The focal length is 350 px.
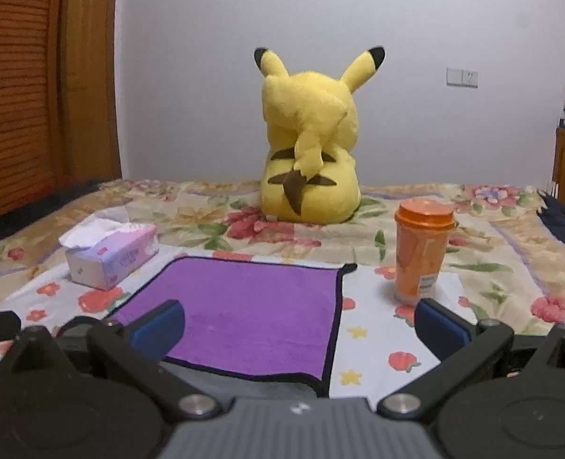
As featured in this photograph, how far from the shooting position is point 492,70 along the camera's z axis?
1.400 m

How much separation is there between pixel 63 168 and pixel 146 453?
46.46 inches

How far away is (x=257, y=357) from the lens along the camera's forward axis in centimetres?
35.9

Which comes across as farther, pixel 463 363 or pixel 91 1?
pixel 91 1

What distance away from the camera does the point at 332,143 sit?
2.603 ft

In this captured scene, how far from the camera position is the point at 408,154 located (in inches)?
65.61

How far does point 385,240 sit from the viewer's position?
69.7 cm

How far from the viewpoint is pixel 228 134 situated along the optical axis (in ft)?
6.026

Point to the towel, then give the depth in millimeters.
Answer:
[243,316], 431 millimeters

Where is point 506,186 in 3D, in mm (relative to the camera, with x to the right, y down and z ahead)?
(703, -131, 930)

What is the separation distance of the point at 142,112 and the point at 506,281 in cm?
202.3

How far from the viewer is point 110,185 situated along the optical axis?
1053 millimetres

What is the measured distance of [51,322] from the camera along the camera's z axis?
15.68 inches

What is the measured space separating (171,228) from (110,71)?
1.561 m

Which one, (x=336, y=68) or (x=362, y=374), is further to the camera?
(x=336, y=68)

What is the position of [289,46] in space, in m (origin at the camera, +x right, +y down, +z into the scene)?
(0.024, -0.927, 1.607)

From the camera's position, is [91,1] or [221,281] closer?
[221,281]

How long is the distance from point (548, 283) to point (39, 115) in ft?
4.444
